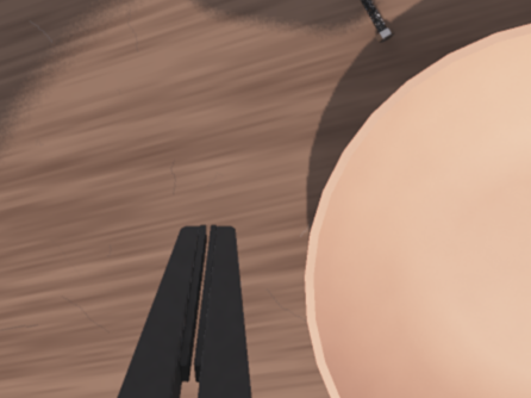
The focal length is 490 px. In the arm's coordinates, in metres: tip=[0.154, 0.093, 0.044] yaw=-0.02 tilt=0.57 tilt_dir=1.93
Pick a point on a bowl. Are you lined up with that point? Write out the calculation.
Bowl: at (466, 274)
Going straight down, the gripper lands at: (283, 199)
Gap right in the picture: about 0.073 m
Gap up in the picture: about -0.028 m
Picture right, in the arm's axes = (cos(yaw), sin(yaw)) = (cos(-0.02), sin(-0.02)) = (1.000, -0.020)
Picture up, in the arm's axes = (-sin(yaw), cos(yaw)) = (0.020, 1.000)
Move = gap right * picture right + gap up * picture up = 0.073 * (1.000, -0.020) + (-0.028) * (0.020, 1.000) = (0.072, -0.029) m
Goal = tip + move = (0.154, 0.093) + (0.072, -0.029) = (0.226, 0.064) m
Distance to move = sqrt(0.072^2 + (-0.029)^2) = 0.078 m
Lined up (within 0.02 m)? 0.078 >= 0.02, so no
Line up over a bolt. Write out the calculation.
Bolt: at (377, 19)
Going straight down, the gripper lands at: (283, 199)
Gap right in the picture: about 0.039 m
Gap up in the picture: about 0.073 m
Picture right, in the arm's axes = (cos(yaw), sin(yaw)) = (cos(-0.02), sin(-0.02)) = (1.000, -0.020)
Picture up, in the arm's axes = (-sin(yaw), cos(yaw)) = (0.020, 1.000)
Move = gap right * picture right + gap up * picture up = 0.039 * (1.000, -0.020) + 0.073 * (0.020, 1.000) = (0.040, 0.072) m
Goal = tip + move = (0.154, 0.093) + (0.040, 0.072) = (0.194, 0.165) m
Distance to move = sqrt(0.040^2 + 0.072^2) = 0.082 m
Lined up before the move (within 0.02 m)? 0.082 >= 0.02, so no
